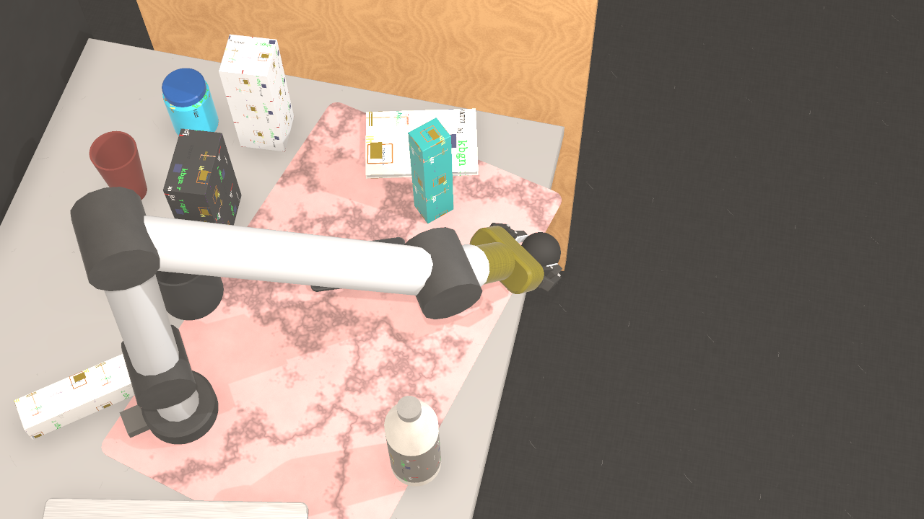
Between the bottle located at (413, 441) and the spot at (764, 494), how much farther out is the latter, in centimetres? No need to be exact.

~96 cm

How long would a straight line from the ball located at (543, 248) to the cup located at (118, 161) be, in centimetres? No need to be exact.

~66 cm

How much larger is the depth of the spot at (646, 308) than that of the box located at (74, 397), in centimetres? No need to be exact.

~101 cm

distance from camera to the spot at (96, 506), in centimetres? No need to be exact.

~170 cm

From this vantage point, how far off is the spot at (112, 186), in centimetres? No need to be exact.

~189 cm

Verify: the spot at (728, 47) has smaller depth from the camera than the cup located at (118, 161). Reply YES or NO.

NO

